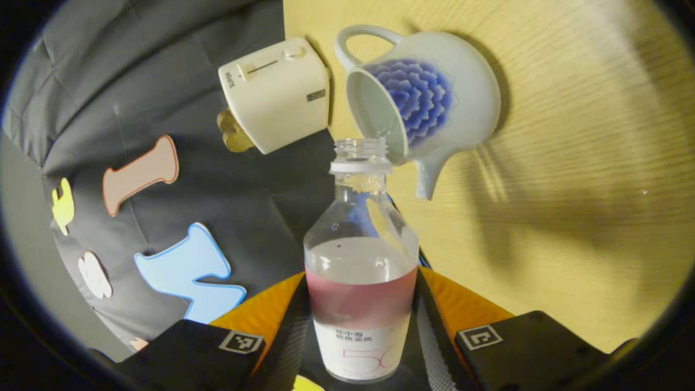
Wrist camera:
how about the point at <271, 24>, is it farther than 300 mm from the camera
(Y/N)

Y

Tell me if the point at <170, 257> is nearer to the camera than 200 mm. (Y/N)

N

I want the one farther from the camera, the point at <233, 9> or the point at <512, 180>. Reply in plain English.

It's the point at <233, 9>.

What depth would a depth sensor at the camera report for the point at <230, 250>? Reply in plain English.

Maybe 509 mm.

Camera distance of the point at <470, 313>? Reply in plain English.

That's 88 mm.

